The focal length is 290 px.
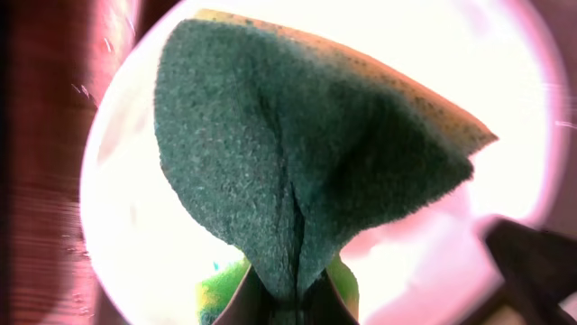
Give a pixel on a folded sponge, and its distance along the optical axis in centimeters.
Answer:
(298, 171), 7.4 centimeters

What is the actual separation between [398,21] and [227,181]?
9.3cm

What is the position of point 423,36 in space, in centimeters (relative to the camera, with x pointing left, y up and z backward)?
(-5.4, 5.1, -11.8)

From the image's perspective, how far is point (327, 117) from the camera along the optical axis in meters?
0.076

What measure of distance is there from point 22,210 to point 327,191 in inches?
5.59

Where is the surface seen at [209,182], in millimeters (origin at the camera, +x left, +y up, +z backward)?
(21, -5, -77)

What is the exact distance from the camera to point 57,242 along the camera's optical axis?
0.139 m

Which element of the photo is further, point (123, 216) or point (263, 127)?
point (123, 216)

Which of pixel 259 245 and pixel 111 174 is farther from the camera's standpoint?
pixel 111 174

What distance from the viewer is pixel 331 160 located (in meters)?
0.075

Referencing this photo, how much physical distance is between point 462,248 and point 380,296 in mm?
52

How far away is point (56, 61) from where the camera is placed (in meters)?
0.111

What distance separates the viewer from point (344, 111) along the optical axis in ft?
0.253

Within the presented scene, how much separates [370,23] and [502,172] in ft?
0.357

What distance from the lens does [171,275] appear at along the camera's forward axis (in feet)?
0.468

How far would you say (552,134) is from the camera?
5.86 inches

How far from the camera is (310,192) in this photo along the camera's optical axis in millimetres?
74
